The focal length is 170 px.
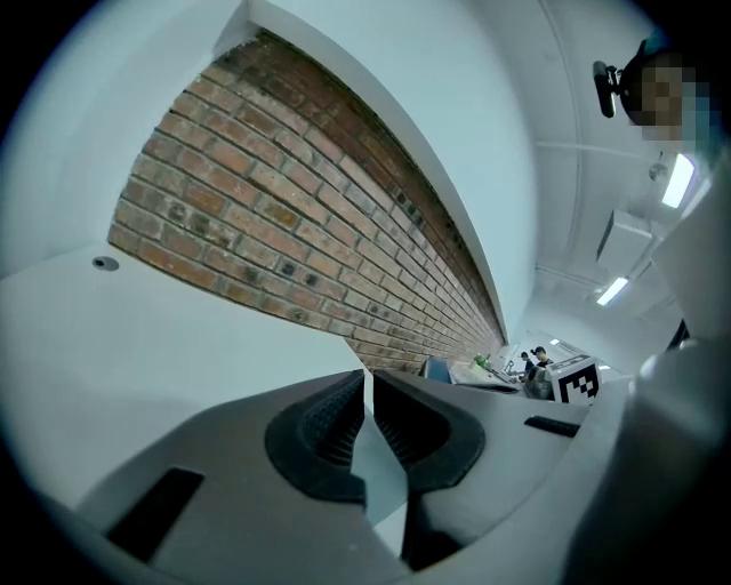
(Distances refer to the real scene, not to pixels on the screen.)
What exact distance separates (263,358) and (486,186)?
1022 mm

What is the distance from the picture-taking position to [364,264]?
0.60 metres

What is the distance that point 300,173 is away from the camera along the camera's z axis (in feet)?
1.29

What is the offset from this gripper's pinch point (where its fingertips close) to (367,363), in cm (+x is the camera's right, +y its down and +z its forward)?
(-0.4, 30.9, 68.5)

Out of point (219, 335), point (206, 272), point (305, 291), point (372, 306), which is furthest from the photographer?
point (372, 306)

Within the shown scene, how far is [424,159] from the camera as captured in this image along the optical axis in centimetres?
47.1

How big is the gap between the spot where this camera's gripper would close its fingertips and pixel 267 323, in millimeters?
418

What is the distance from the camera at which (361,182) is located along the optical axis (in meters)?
0.49

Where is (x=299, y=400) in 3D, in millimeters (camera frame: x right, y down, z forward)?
(-29, 49, 66)

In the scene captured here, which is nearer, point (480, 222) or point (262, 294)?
point (262, 294)

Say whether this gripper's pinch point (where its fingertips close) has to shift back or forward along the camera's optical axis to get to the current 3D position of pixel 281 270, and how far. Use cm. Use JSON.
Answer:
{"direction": "forward", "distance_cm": 34.4}

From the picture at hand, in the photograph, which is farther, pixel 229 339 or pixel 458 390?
pixel 229 339

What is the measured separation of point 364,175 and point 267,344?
0.55 meters

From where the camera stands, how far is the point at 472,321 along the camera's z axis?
4.764 feet

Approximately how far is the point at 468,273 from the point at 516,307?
195.5 centimetres

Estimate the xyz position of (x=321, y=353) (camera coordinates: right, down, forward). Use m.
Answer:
(-0.122, 0.177, 0.447)

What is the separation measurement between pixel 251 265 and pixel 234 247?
0.212 ft

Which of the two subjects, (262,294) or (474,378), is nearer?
(262,294)

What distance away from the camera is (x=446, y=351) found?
1.30 metres

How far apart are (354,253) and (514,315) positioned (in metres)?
3.02

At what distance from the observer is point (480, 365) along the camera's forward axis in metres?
1.57

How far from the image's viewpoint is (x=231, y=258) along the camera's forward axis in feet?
1.22

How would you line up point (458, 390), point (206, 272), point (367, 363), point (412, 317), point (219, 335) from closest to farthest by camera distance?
1. point (458, 390)
2. point (219, 335)
3. point (206, 272)
4. point (367, 363)
5. point (412, 317)

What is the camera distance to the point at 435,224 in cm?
73.9

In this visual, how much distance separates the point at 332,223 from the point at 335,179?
0.420ft

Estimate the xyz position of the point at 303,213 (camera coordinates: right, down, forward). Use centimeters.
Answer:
(-17.2, -20.7, 43.4)

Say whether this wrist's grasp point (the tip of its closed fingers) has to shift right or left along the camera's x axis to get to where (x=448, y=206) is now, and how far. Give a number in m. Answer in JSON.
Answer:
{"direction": "right", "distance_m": 0.334}
